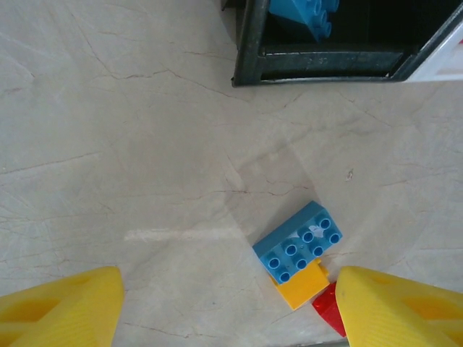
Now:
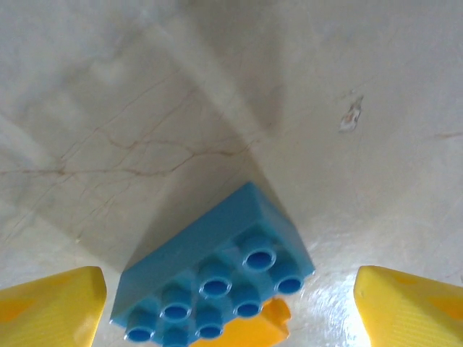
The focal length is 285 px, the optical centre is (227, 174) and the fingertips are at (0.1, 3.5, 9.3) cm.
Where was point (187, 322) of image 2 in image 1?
[294, 256]
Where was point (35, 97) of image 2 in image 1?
[247, 163]
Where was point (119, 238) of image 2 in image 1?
[256, 226]
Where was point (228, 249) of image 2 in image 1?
[311, 222]
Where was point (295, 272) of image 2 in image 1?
[337, 232]
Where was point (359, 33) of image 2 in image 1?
[350, 148]
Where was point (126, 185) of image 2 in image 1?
[267, 199]
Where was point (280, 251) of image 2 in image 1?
[331, 222]
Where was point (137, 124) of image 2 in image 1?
[277, 174]
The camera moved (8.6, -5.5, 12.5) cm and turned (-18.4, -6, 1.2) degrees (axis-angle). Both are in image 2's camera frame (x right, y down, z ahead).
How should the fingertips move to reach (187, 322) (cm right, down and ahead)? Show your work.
Same point in image 1: (294, 256)
Lens distortion: small
Without the rotation = (294, 256) rotated by (18.4, 6, -1.2) degrees = (324, 162)
Disparity in y = 162 - 322 = -160 px
Pixels from centre = 162 - 174 = -12 px
Depth = (focal length * move down - pixels from centre * move ahead) / disparity = (285 * (-5.5) - (-12) * 12.5) / (-160) = (-1567.5 - (-150)) / (-160) = -1417.5 / (-160) = 8.9 cm
Right of the camera = (x - centre x) * depth / focal length = (187 - 227) * 8.9 / 285 = -1.2 cm
Down from the camera = (y - centre y) * depth / focal length = (322 - 174) * 8.9 / 285 = 4.6 cm
From the fingertips = (right, down, depth) - fingertips = (-1.2, 4.6, 8.9) - (0.1, 3.5, 9.3) = (-1.3, 1.1, -0.4) cm
Would closing now pinch that exact spot? yes
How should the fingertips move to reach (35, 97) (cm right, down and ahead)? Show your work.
Same point in image 1: (247, 163)
Lens distortion: small
Without the rotation = (247, 163) rotated by (18.4, 6, -1.2) degrees = (279, 65)
Disparity in x = 279 - 35 = 244 px
Pixels from centre = 279 - 227 = 52 px
Depth = (focal length * move right - pixels from centre * move ahead) / disparity = (285 * 8.6 - 52 * 12.5) / 244 = (2451 - 650) / 244 = 1801 / 244 = 7.4 cm
Right of the camera = (x - centre x) * depth / focal length = (35 - 227) * 7.4 / 285 = -5.0 cm
Down from the camera = (y - centre y) * depth / focal length = (97 - 174) * 7.4 / 285 = -2.0 cm
From the fingertips = (right, down, depth) - fingertips = (-5.0, -2.0, 7.4) - (0.1, 3.5, 9.3) = (-5.1, -5.5, -1.9) cm
Would closing now pinch that exact spot? no
